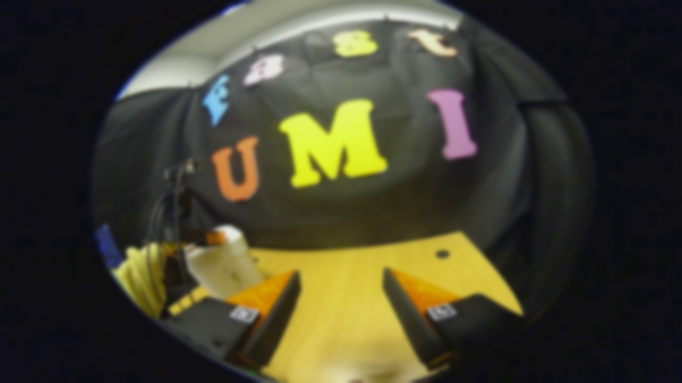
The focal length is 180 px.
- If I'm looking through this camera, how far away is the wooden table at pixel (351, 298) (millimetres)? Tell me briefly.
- Its depth is about 417 millimetres.
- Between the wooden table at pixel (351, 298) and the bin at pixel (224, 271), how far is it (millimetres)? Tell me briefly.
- Straight line: 366 millimetres.
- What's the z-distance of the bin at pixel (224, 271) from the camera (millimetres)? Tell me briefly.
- It's roughly 315 millimetres from the lens.
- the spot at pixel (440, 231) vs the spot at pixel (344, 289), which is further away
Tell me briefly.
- The spot at pixel (440, 231), it's more distant.
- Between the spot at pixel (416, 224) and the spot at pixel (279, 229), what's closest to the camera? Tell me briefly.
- The nearer one is the spot at pixel (416, 224).
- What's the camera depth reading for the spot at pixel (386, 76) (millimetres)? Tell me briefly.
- 495 millimetres from the camera.
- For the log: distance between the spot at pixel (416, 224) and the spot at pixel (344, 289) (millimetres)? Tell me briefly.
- Around 393 millimetres, point to point.
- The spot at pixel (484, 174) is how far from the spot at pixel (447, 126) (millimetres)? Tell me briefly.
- Roughly 268 millimetres.
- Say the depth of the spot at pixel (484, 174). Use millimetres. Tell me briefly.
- I'd estimate 504 millimetres.
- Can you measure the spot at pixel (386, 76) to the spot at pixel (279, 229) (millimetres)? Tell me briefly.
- Best guess: 873 millimetres.
